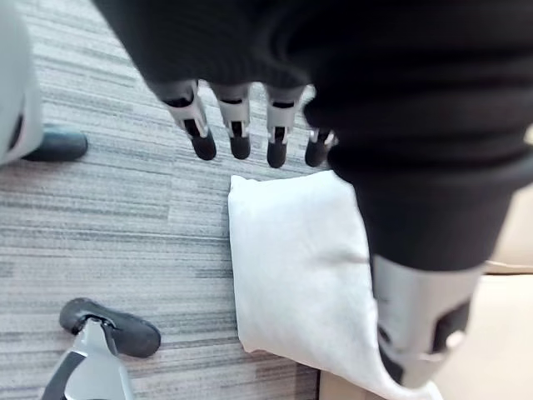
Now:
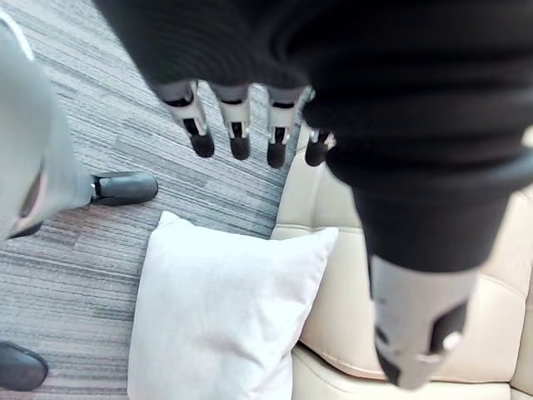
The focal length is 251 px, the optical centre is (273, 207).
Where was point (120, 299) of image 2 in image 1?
[214, 260]
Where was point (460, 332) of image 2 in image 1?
on the gripper
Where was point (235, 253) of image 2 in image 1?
[322, 183]
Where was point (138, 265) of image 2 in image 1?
[222, 228]
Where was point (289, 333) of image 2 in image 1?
hidden
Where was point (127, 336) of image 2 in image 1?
[227, 290]
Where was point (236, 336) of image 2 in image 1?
[348, 246]
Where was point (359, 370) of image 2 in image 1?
hidden
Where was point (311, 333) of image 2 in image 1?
hidden
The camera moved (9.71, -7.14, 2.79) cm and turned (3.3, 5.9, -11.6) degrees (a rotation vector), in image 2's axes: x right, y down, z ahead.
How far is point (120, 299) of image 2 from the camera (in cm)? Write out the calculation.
Same point in image 1: (214, 260)
Lens distortion: small
With the camera's turn undone = (214, 260) rotated by (-3.3, -5.9, 11.6) degrees = (174, 261)
Parallax in x = 174 - 120 = 54 px
Pixels from centre = 174 - 273 = -99 px
Depth = (focal length * move right - pixels from centre * move ahead) / parallax = (251 * 9.71 - (-99) * 2.79) / 54 = (2437.21 - (-276.21)) / 54 = 2713.42 / 54 = 50.2 cm
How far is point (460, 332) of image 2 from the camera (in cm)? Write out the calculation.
Same point in image 1: it moves with the camera, so can't triangulate
Estimated depth ≈ 7.2 cm
